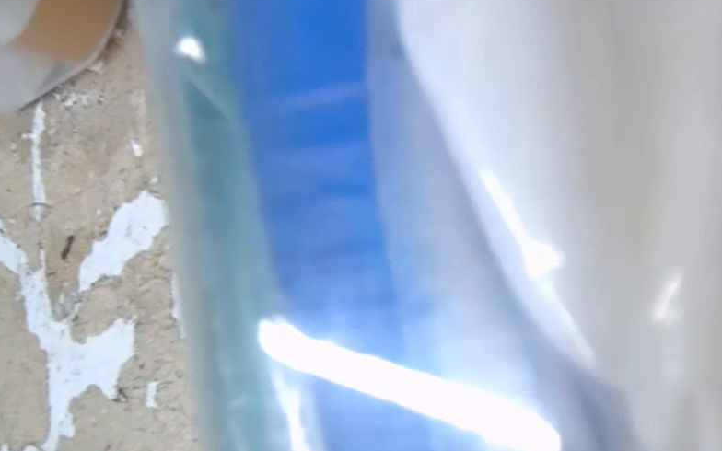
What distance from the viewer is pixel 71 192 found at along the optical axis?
17.7 centimetres

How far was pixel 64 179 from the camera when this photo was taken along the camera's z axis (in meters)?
0.18

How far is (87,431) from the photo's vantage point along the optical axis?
6.61 inches

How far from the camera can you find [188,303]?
0.503 ft

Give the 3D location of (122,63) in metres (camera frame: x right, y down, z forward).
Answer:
(-0.056, -0.036, 0.172)

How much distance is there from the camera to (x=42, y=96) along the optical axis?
7.26 inches

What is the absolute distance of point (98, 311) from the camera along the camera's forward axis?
169mm

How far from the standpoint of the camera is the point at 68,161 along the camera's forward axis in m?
0.18

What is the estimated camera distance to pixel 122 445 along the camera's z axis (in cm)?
16.2

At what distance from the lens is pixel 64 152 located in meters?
0.18
